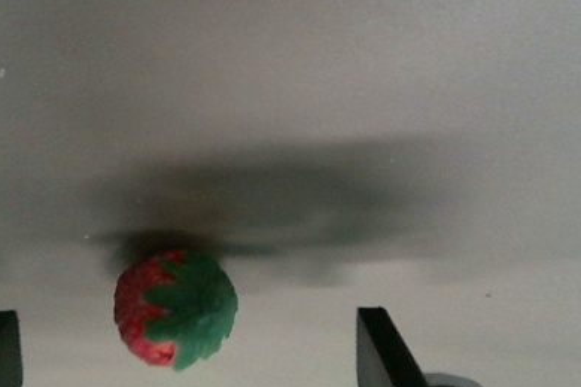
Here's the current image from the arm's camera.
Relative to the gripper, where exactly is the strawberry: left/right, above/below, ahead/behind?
Left 0.1 inches, then up 0.5 inches, then back 0.5 inches.

